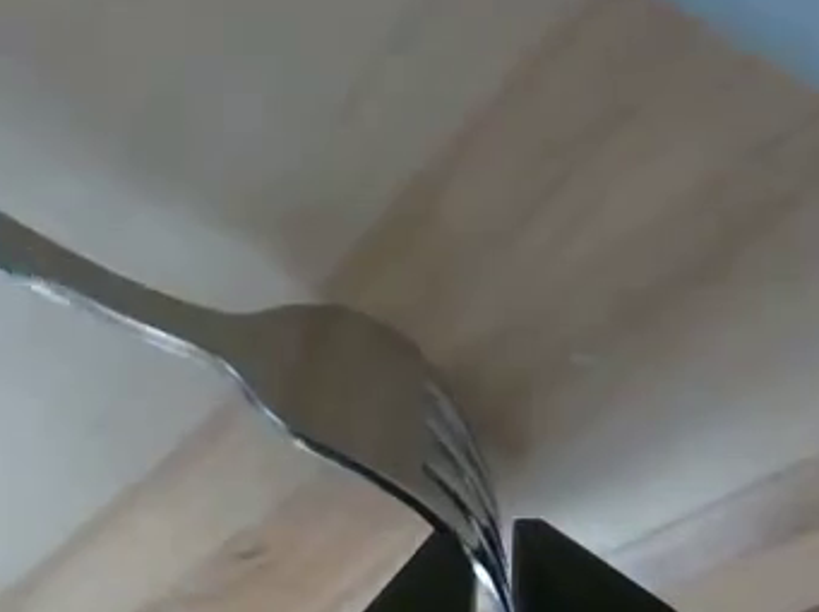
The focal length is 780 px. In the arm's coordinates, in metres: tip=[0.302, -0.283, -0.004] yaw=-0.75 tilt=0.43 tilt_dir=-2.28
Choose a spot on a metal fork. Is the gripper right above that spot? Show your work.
Metal fork: pixel (296, 361)
Going straight down, the gripper lands at: (486, 489)
Error right in the picture ≈ -0.024 m
Error up in the picture ≈ 0.031 m
Picture right, in the arm's axes = (cos(yaw), sin(yaw)) = (cos(-0.75), sin(-0.75)) = (0.732, -0.682)
Picture up, in the arm's axes = (-sin(yaw), cos(yaw)) = (0.682, 0.732)
Move = error right * picture right + error up * picture up = -0.024 * (0.732, -0.682) + 0.031 * (0.682, 0.732) = (0.004, 0.039) m
New position = tip + move = (0.302, -0.283) + (0.004, 0.039) = (0.306, -0.244) m
Distance to move = sqrt(0.004^2 + 0.039^2) = 0.039 m
Lined up (within 0.02 m)? 0.039 >= 0.02, so no
